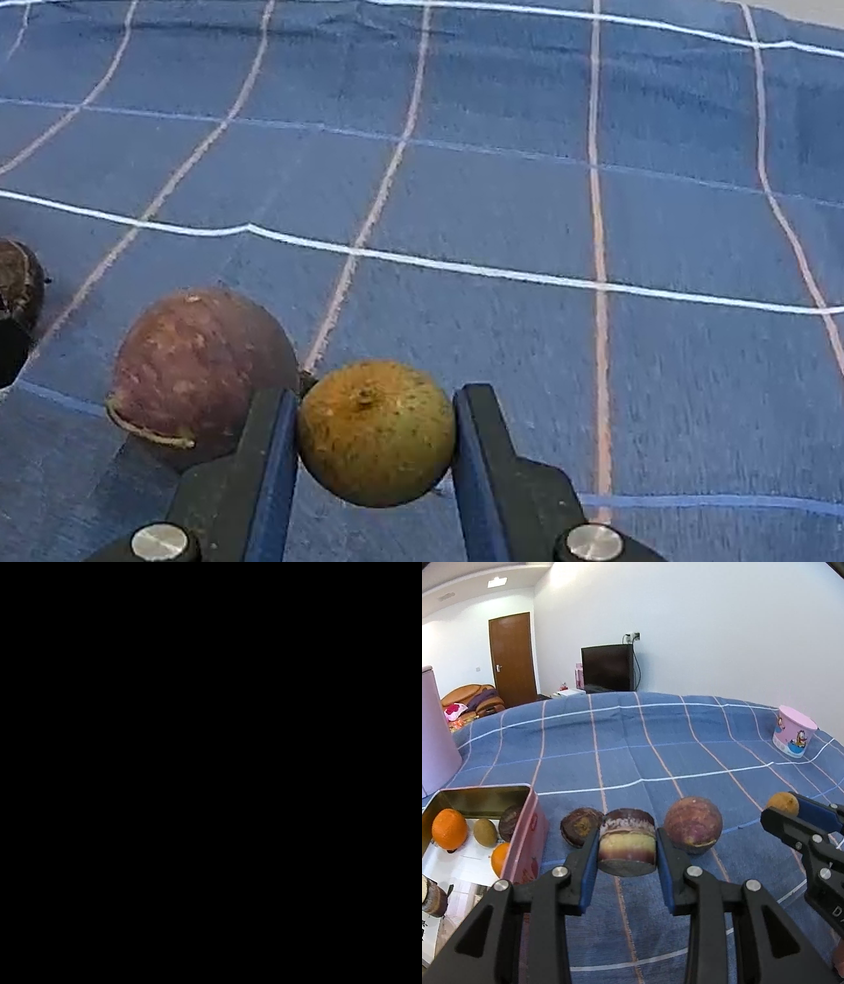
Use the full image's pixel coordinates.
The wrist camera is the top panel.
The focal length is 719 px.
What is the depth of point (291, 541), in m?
0.164
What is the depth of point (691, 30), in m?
0.338
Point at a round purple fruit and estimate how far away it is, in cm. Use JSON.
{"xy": [203, 368], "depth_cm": 15.6}
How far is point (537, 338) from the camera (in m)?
0.224
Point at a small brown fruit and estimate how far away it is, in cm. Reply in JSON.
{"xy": [378, 433], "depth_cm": 10.6}
